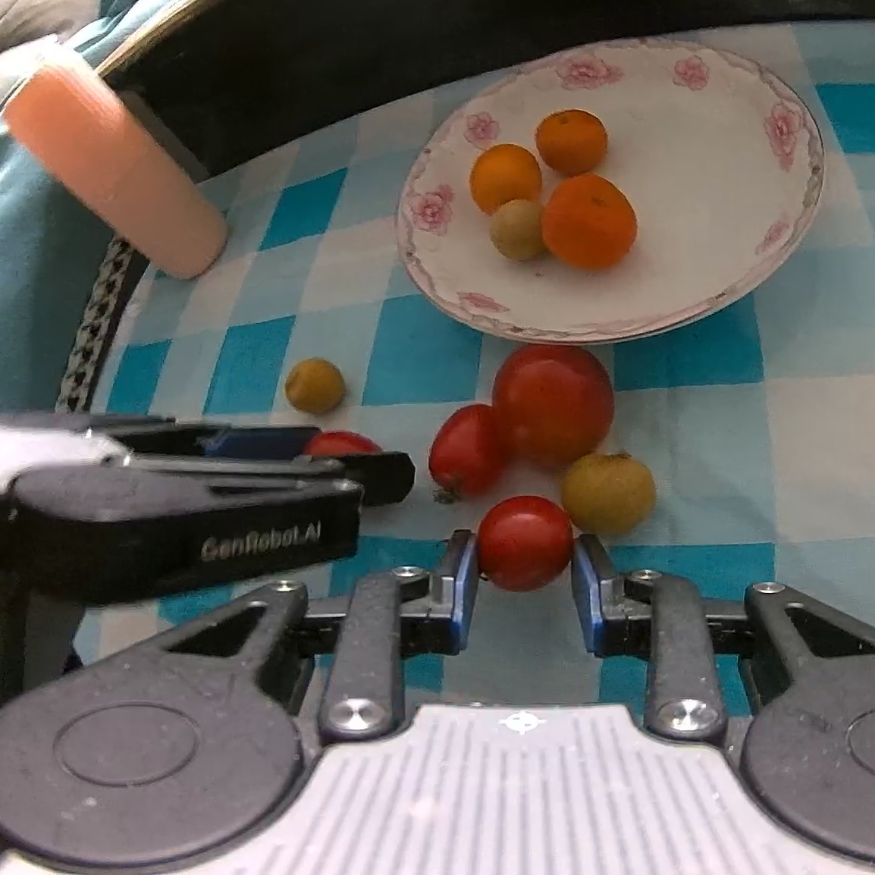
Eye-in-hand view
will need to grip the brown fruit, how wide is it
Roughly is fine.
Approximately 31 millimeters
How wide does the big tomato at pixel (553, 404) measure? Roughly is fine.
Approximately 41 millimeters
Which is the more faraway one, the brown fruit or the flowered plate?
The flowered plate
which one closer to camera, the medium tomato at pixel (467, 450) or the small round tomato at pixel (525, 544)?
The small round tomato
